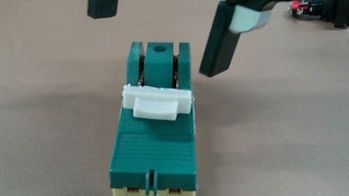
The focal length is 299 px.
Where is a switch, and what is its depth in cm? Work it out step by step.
Pixel: (155, 145)
Opposite edges: (118, 124), (194, 124)
Apparent size = 194 - 118 = 76 px
Physical size: about 4.3 cm
Distance from the camera = focal length * physical size / apparent size = 299 * 4.3 / 76 = 16.9 cm
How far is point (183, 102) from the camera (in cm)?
16.5
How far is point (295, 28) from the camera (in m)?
0.329
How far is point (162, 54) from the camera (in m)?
0.198
